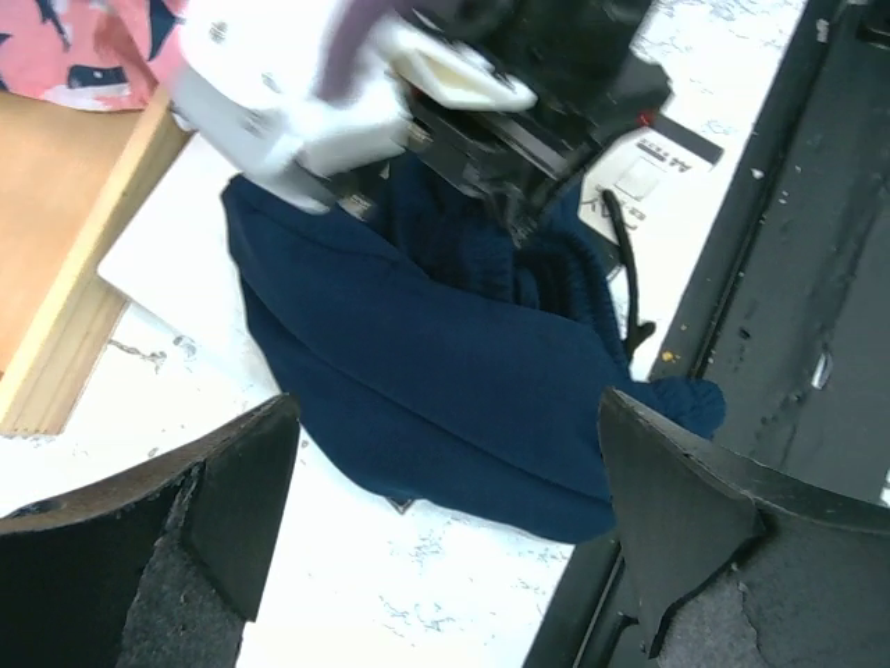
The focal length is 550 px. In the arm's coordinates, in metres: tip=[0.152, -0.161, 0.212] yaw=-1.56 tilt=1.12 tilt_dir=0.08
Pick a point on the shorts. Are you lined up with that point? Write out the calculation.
Shorts: pixel (445, 402)
Going straight down, the gripper lands at: (488, 431)
Offset right in the image ≈ -0.021 m
Offset up in the image ≈ 0.014 m
Image right, in the arm's axes = (cos(yaw), sin(yaw)) = (cos(-1.56), sin(-1.56)) = (0.011, -1.000)
Image up, in the arm's axes = (-sin(yaw), cos(yaw)) = (1.000, 0.011)
Move = offset right × image right + offset up × image up = -0.021 × (0.011, -1.000) + 0.014 × (1.000, 0.011) = (0.014, 0.021) m
Goal = tip + move = (0.152, -0.161) + (0.014, 0.021) = (0.166, -0.140) m
Distance to move = √(0.014² + 0.021²) = 0.025 m
Lined up (within 0.02 m)? 0.025 ≥ 0.02, so no
